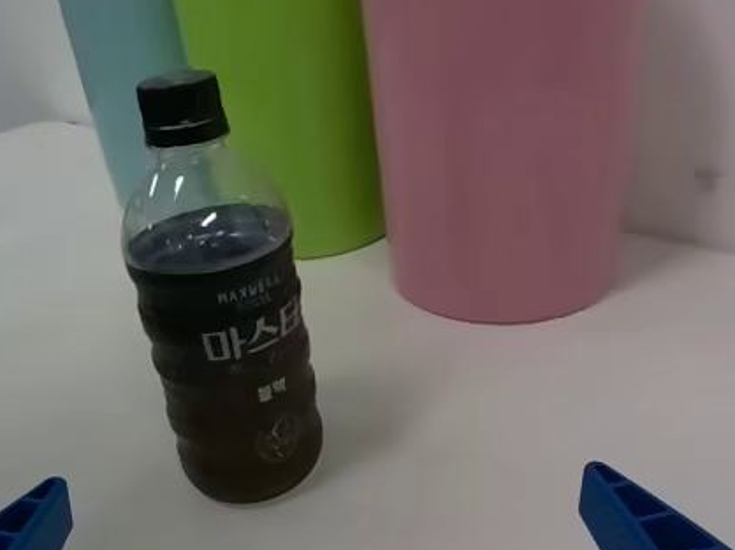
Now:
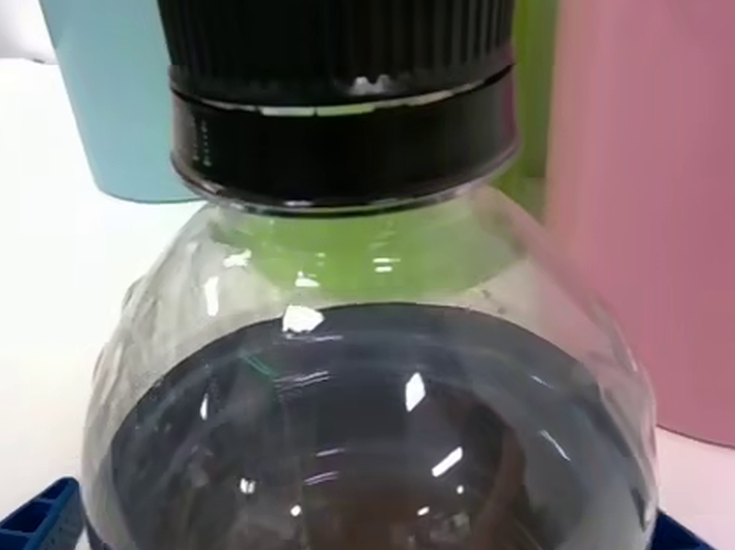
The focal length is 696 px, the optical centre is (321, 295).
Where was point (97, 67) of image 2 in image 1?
[122, 126]
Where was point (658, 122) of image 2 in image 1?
[411, 142]
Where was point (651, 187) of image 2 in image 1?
[415, 176]
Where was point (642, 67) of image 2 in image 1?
[400, 115]
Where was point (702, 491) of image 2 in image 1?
[456, 342]
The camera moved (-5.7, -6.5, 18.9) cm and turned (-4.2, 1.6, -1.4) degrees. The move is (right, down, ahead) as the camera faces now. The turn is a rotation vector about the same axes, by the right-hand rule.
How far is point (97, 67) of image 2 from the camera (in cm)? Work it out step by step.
Match in image 1: (122, 126)
Lens distortion: small
Corrected for the turn = (122, 126) rotated by (4.2, -1.6, 1.4) degrees = (101, 64)
Shift in x = 101 − 97 = 4 px, too small to triangulate
Depth ≈ 40.6 cm
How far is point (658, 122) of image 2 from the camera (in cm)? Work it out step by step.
Match in image 1: (411, 142)
Lens distortion: small
Corrected for the turn = (411, 142) rotated by (4.2, -1.6, 1.4) degrees = (397, 90)
Shift in x = 397 − 658 = -261 px
Pixels from centre = 397 − 321 = 76 px
Depth = (focal length × move right − pixels from centre × move ahead) ÷ shift = (696 × (-5.7) − 76 × 18.9) ÷ (-261) = (-3967.2 − 1436.4) ÷ (-261) = -5403.6 ÷ (-261) = 20.7 cm
